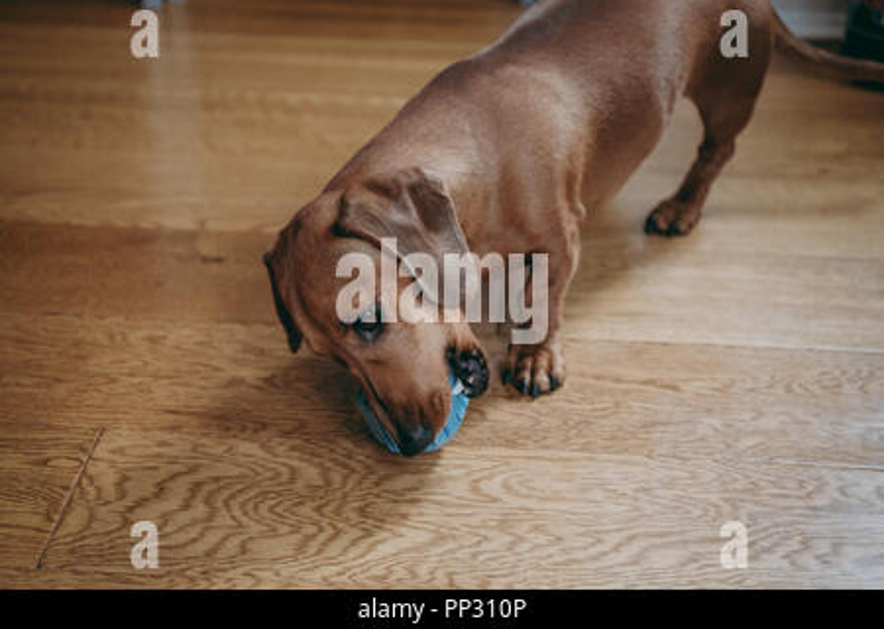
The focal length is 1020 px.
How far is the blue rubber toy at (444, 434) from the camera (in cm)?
59.0
